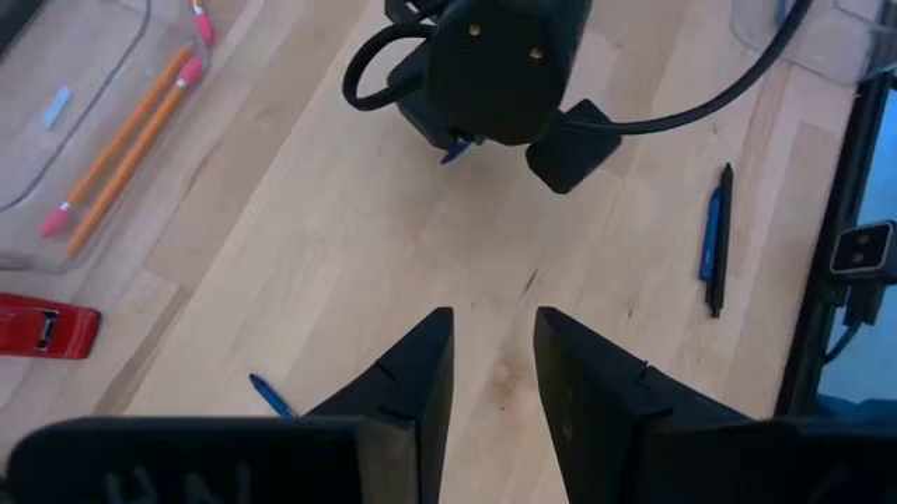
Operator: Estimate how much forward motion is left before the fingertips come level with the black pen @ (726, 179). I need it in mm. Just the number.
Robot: 318
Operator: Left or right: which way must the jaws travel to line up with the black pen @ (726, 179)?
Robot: right
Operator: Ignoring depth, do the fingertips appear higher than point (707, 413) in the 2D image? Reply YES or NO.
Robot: YES.
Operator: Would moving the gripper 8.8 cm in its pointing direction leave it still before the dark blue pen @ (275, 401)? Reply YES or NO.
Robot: YES.
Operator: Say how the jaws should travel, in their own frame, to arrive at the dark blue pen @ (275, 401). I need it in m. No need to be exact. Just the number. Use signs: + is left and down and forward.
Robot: [+0.14, +0.16, +0.19]
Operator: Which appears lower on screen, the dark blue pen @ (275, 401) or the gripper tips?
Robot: The dark blue pen @ (275, 401).
